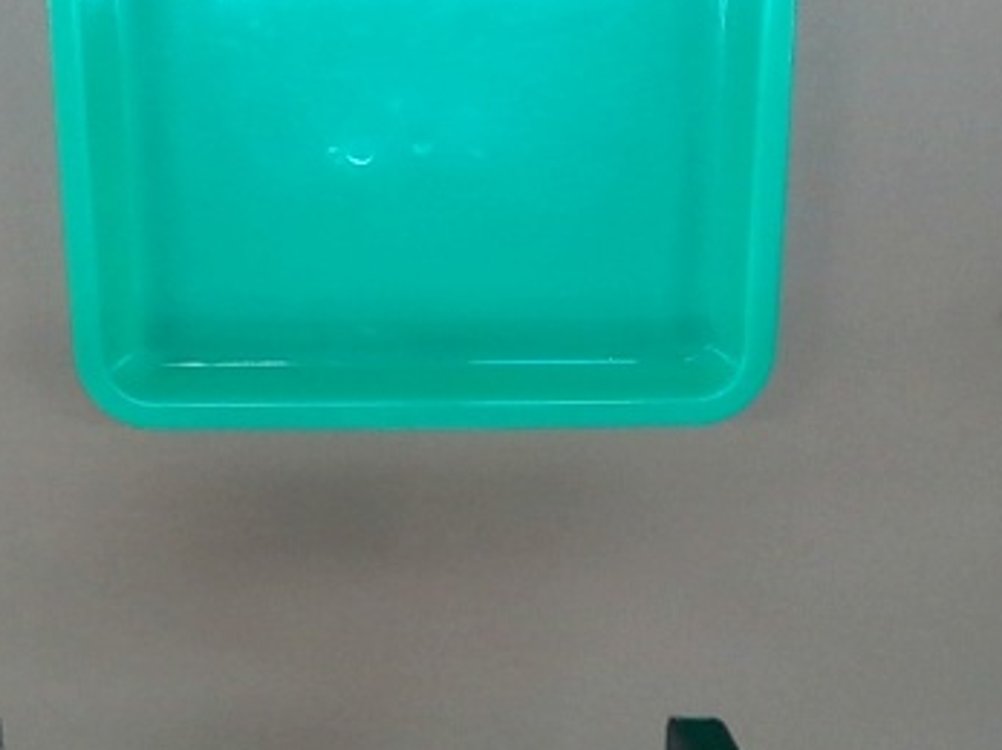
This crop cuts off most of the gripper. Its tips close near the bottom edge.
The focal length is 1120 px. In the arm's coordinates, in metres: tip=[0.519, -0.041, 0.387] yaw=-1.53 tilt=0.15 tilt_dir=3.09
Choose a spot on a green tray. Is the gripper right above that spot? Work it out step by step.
Green tray: pixel (428, 116)
Where the gripper would land: (396, 255)
Gap right in the image ≈ 0.017 m
Gap up in the image ≈ 0.066 m
Image right, in the arm's axes = (cos(yaw), sin(yaw)) = (cos(-1.53), sin(-1.53)) = (0.041, -0.999)
Image up, in the arm's axes = (-sin(yaw), cos(yaw)) = (0.999, 0.041)
Move = gap right × image right + gap up × image up = 0.017 × (0.041, -0.999) + 0.066 × (0.999, 0.041) = (0.067, -0.014) m
New position = tip + move = (0.519, -0.041) + (0.067, -0.014) = (0.586, -0.055) m
Distance to move = √(0.067² + (-0.014)²) = 0.068 m
Lined up (within 0.02 m)? 0.068 ≥ 0.02, so no
